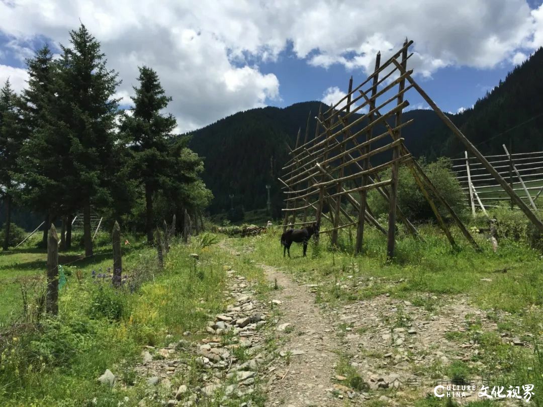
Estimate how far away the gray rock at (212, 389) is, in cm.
439.8
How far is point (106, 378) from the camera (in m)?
4.383
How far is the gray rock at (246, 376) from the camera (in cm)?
473.0
